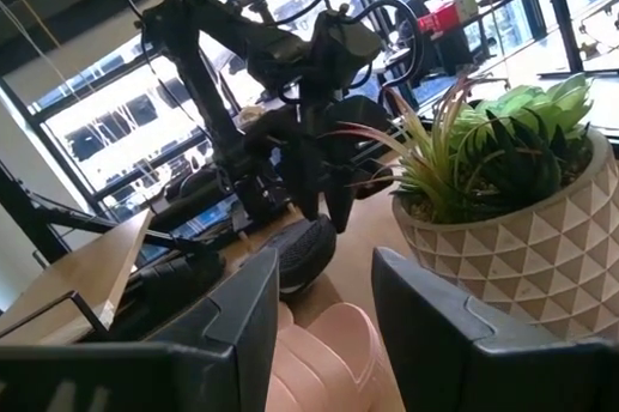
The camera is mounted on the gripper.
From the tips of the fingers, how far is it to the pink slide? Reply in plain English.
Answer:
roughly 7.9 inches
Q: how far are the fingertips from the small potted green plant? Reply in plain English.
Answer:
The fingertips are 5.9 inches from the small potted green plant.
